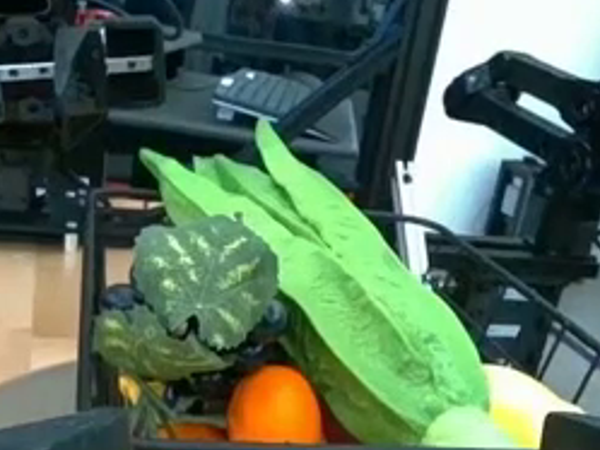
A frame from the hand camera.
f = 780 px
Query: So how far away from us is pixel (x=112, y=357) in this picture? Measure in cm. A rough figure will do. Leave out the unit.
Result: 29
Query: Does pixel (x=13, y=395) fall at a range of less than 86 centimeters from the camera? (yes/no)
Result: Yes.
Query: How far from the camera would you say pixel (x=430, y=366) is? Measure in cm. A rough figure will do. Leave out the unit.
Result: 29
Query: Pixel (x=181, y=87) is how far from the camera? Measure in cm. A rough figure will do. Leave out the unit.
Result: 141
